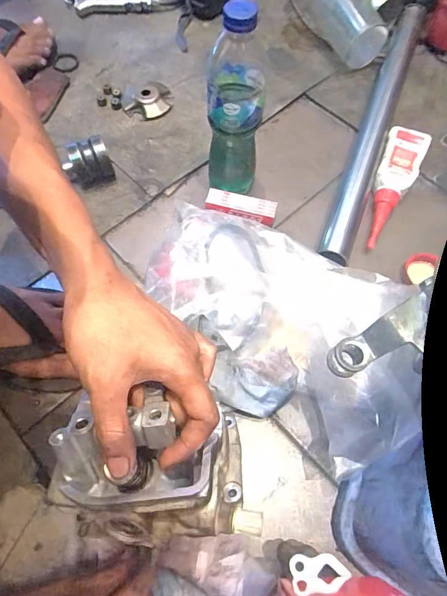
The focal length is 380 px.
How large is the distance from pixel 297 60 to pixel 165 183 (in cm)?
33.3

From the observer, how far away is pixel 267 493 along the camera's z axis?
0.380 metres

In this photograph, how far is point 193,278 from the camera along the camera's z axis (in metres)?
0.414

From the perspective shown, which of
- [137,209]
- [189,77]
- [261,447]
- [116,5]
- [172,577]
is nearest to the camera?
[172,577]

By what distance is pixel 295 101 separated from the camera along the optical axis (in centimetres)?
60.9

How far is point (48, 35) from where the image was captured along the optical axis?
2.116ft

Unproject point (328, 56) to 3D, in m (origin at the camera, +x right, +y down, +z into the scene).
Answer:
(0.177, -0.405, 0.643)

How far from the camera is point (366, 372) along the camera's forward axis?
0.388 m

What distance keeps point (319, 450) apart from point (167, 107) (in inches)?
20.81

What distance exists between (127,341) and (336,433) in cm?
24.2

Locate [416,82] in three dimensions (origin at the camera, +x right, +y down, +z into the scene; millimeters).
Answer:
(315, -353, 628)

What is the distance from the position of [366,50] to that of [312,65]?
0.276 feet

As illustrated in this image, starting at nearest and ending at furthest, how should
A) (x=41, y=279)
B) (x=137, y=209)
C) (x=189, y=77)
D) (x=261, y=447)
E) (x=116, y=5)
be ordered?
(x=261, y=447), (x=41, y=279), (x=137, y=209), (x=189, y=77), (x=116, y=5)

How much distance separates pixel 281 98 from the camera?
606mm

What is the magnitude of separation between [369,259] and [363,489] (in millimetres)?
278

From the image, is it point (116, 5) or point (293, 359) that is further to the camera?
point (116, 5)

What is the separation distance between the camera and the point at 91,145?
50.6 cm

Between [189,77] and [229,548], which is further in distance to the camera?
[189,77]

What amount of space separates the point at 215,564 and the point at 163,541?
4.96 inches

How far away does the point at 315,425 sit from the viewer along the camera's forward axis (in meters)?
0.408

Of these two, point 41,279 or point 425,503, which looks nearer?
point 425,503

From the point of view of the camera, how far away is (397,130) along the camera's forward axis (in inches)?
21.08

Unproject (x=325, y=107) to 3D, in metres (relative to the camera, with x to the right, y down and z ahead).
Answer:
(0.161, -0.302, 0.608)
